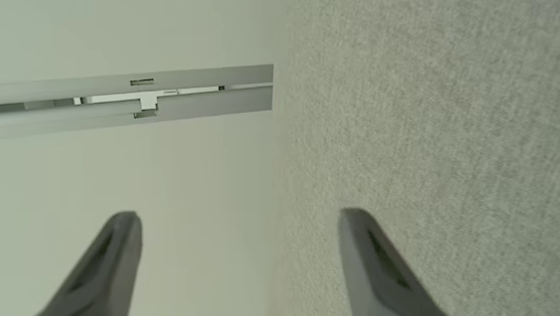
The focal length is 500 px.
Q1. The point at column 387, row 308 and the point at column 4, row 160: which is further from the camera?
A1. point at column 4, row 160

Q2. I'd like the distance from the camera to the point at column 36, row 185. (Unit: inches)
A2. 30.3

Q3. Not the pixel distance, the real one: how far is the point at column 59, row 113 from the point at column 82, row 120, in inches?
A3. 1.4

